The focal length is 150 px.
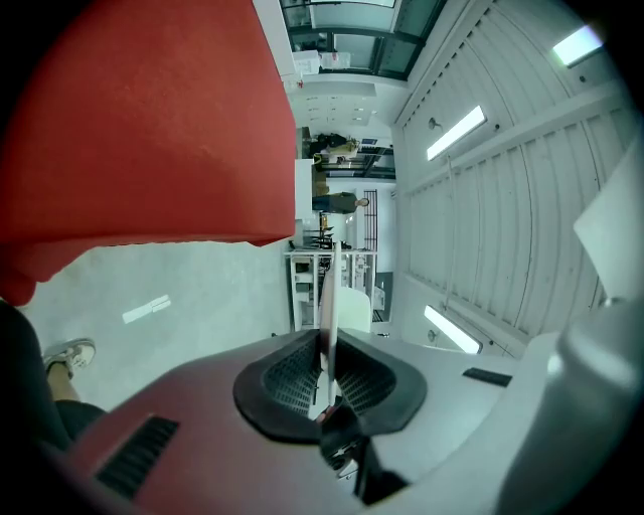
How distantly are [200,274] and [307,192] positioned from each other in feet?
3.082

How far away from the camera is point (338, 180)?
656.6 centimetres

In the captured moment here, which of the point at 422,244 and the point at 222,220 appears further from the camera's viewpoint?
the point at 422,244

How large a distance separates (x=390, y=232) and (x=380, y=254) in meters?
1.211

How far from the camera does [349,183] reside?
6.553 m

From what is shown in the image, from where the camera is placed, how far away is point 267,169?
35.8 centimetres

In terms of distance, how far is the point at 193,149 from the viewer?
0.129m

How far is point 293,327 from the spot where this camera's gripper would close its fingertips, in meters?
3.680

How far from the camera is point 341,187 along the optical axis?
664.1 cm

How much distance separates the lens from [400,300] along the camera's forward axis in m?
3.595

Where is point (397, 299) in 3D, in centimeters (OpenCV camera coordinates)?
(204.4, 108.1, 362.9)

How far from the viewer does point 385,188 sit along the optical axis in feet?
21.299

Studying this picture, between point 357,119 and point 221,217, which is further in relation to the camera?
point 357,119

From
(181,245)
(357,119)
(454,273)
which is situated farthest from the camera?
(357,119)

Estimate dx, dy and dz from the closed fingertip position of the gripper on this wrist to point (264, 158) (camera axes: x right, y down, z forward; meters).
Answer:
(-0.145, -0.302, 0.223)

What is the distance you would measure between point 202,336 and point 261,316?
39.96 inches

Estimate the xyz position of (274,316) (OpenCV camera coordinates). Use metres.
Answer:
(-0.720, 0.953, 2.334)

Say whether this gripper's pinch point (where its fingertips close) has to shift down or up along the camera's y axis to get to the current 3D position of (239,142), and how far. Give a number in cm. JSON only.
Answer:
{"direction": "up", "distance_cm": 26.5}

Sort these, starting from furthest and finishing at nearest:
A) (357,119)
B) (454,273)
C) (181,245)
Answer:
(357,119), (454,273), (181,245)

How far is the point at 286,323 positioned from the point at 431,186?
12.773 feet

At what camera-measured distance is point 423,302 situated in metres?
2.709

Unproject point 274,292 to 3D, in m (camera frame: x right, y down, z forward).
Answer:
(-0.727, 0.567, 2.411)

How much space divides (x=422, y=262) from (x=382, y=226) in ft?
14.986

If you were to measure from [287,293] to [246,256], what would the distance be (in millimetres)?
1710

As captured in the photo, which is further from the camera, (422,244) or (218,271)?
(422,244)

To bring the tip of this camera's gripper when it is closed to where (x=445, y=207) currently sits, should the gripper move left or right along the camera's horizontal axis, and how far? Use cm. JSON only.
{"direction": "right", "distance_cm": 207.3}

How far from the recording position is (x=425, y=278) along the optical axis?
8.861ft
